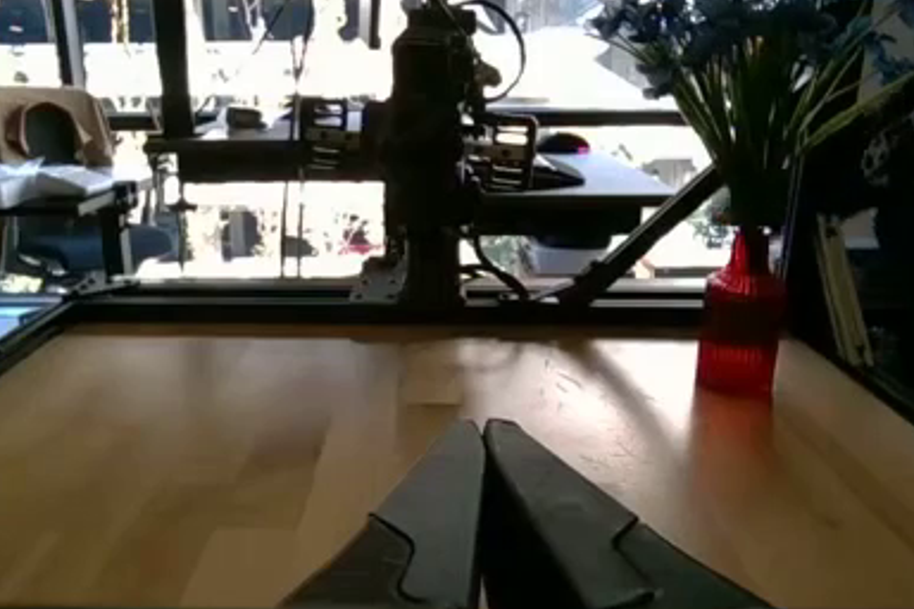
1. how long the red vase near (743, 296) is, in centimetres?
13.1 centimetres
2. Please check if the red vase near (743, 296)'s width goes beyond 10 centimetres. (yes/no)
no
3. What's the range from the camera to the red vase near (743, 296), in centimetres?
60.0 centimetres
